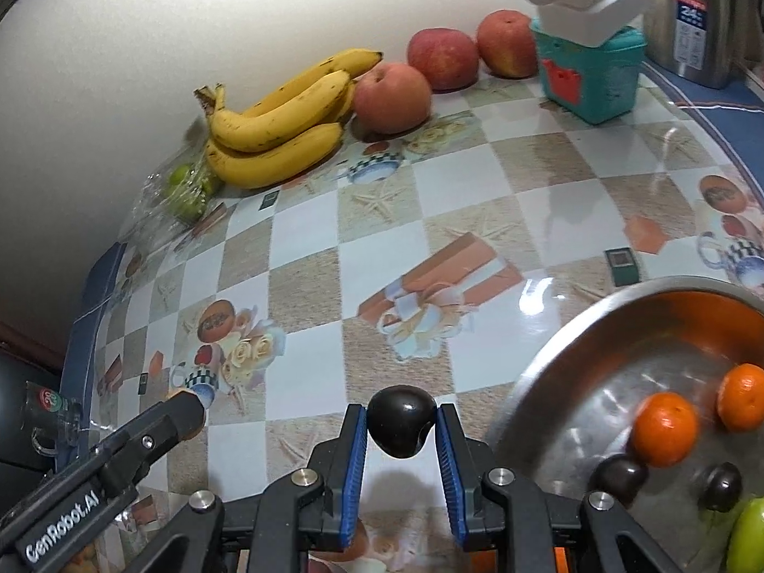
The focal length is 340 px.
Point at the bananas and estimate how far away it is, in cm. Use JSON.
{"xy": [279, 127], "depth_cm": 26.3}
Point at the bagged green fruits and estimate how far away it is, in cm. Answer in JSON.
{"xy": [188, 190], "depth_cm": 31.6}
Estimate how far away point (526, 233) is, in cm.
19.8
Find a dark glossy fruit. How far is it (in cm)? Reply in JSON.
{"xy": [402, 428], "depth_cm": 11.1}
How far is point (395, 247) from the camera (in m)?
0.23
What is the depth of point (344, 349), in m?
0.22
